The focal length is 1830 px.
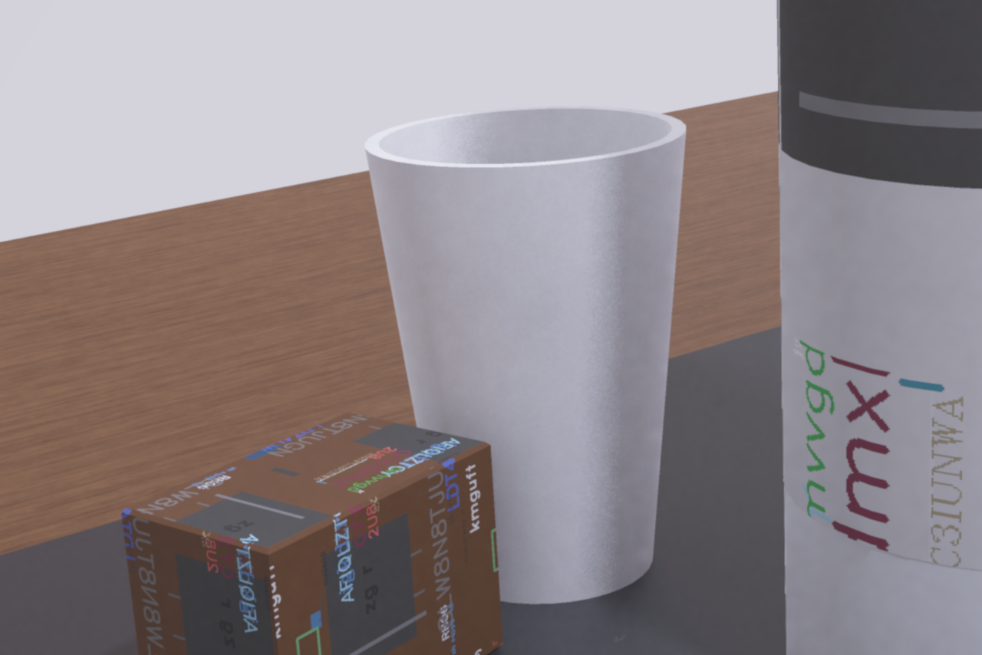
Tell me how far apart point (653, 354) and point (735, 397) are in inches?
5.38

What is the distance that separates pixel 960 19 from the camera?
28.0cm

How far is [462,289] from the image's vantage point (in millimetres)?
370

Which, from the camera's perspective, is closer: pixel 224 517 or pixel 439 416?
pixel 224 517

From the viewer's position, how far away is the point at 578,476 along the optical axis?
0.383 meters

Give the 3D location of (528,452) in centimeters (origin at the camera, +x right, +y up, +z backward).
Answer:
(0.8, -2.6, -38.0)

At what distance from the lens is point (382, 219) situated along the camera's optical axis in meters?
0.384

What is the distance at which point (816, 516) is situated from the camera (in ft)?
1.072

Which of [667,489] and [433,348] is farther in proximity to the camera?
[667,489]

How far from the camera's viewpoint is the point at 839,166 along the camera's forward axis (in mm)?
302

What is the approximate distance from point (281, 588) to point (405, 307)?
0.084 metres

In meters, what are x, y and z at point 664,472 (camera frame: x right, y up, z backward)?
(0.044, -0.037, -0.465)

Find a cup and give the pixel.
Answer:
[542, 320]

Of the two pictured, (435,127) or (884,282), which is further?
(435,127)

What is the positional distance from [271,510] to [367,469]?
0.081 feet

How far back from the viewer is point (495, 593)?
37.0cm

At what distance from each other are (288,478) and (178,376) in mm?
3209

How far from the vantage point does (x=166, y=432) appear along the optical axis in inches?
125.99
